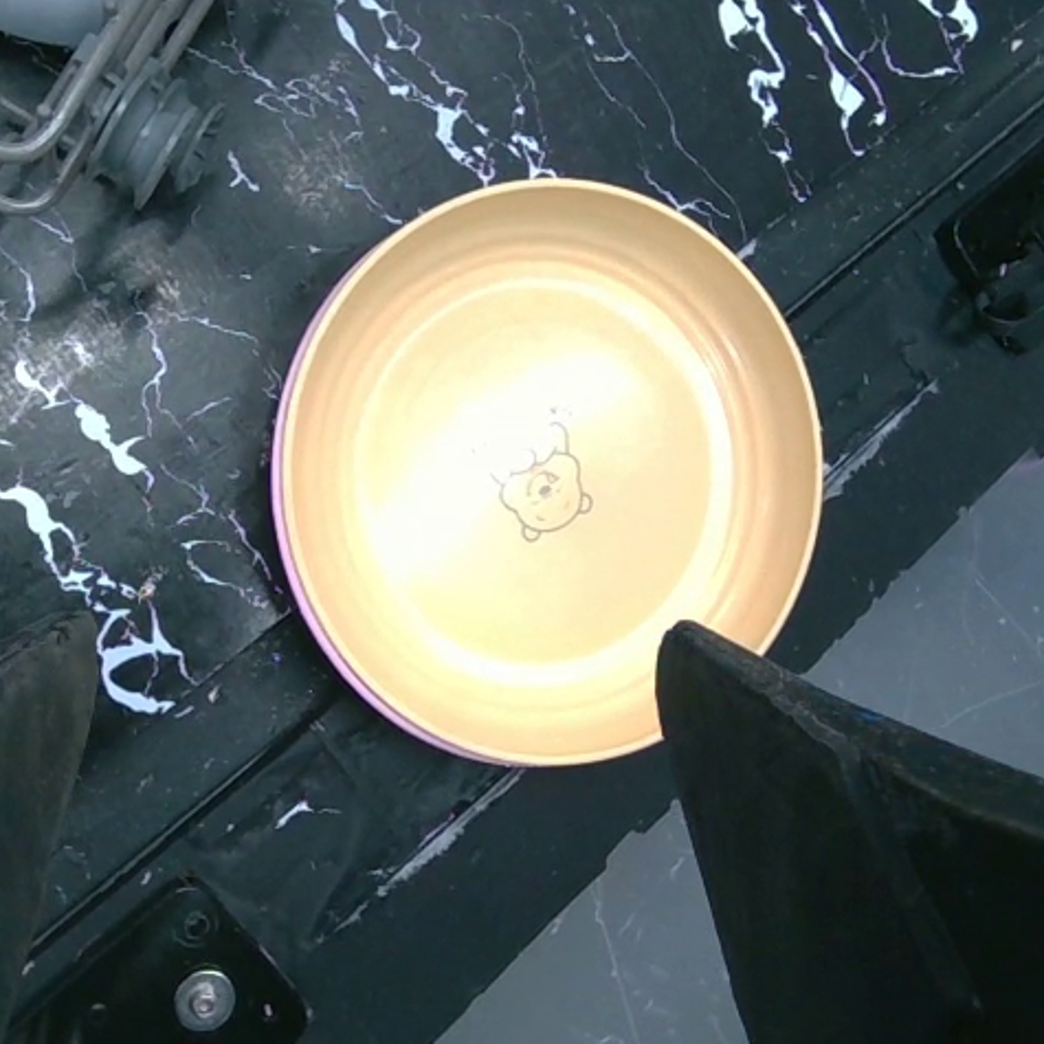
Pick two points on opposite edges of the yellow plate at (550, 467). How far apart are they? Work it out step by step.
True span ≈ 20.0 cm
Opposite edges: (329, 654), (760, 285)
Span in pixels = √((760 − 329)² + (654 − 285)²) = 567 px
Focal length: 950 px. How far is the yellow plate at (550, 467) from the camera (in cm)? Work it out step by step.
Depth = focal length × true span ÷ span in pixels = 950 × 20.0 ÷ 567 = 33.5 cm
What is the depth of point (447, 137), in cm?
35.3
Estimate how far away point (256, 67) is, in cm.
33.3
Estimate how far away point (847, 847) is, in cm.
8.9
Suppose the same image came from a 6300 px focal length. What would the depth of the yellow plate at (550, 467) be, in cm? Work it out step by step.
Depth = focal length × true span ÷ span in pixels = 6300 × 20.0 ÷ 567 = 222.2 cm
